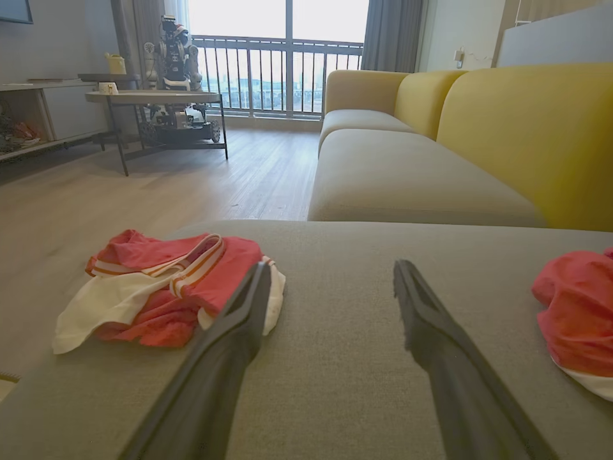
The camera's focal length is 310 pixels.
Subtracting the depth of the spot at (522, 278) from that of the spot at (223, 157) gives 2.23 meters.
